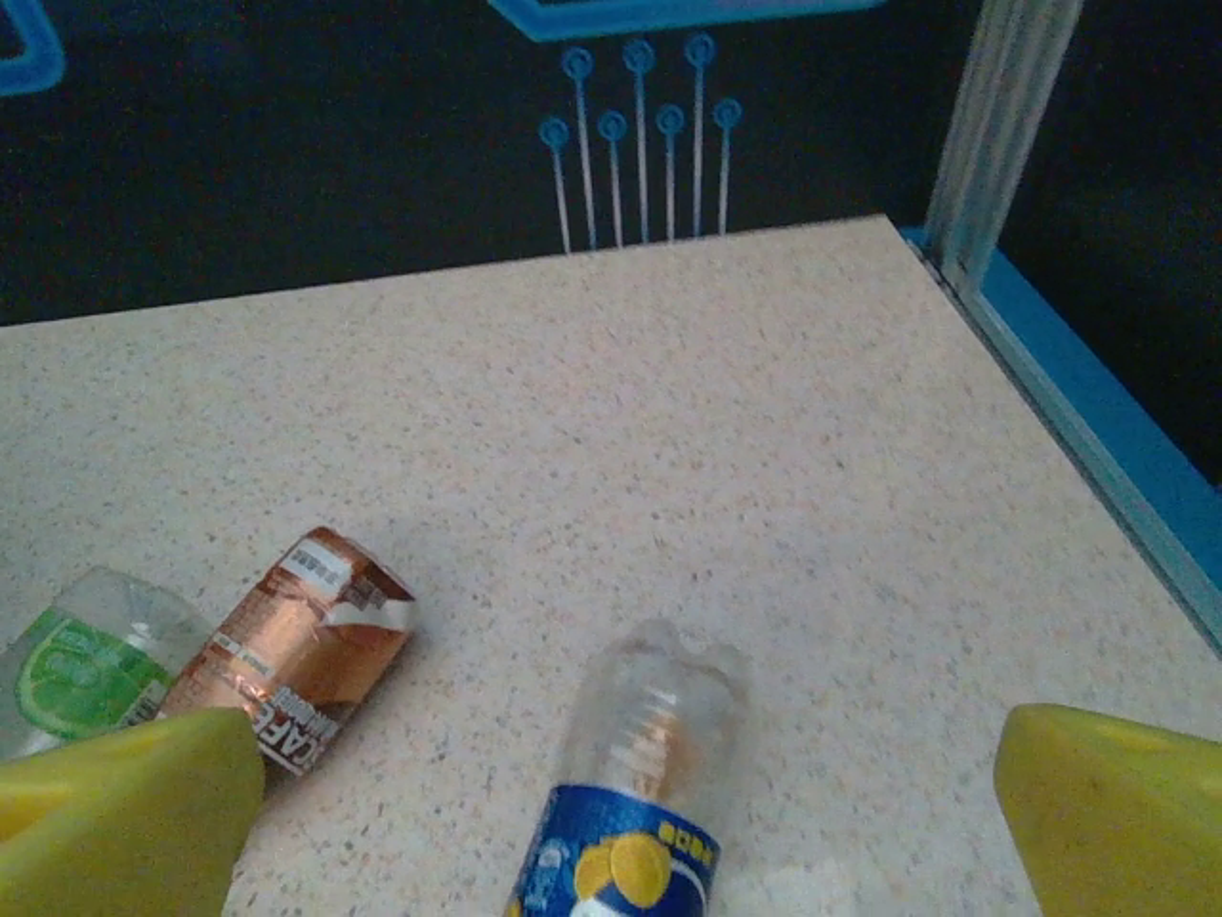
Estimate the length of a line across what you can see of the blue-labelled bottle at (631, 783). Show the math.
Actual span ≈ 5.1 cm
Edges: (562, 760), (720, 813)
Span in pixels = √((720 − 562)² + (813 − 760)²) = 167 px
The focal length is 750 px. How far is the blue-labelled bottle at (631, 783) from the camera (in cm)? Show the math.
Distance from the camera = focal length × actual span ÷ span in pixels = 750 × 5.1 ÷ 167 = 22.9 cm
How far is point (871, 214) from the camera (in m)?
0.535
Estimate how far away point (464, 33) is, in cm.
41.9
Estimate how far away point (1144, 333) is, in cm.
39.5
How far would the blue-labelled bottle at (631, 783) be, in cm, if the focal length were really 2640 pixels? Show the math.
Distance from the camera = focal length × actual span ÷ span in pixels = 2640 × 5.1 ÷ 167 = 80.6 cm
